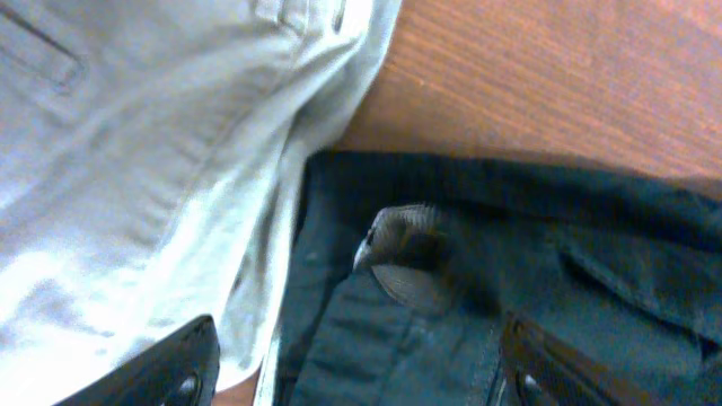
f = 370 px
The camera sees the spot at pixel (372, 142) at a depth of 7 in.
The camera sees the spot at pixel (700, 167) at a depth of 9 in.
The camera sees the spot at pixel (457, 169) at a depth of 8 in.
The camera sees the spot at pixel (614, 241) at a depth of 9 in.
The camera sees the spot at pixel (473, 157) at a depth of 8 in.
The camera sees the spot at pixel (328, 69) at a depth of 6 in.
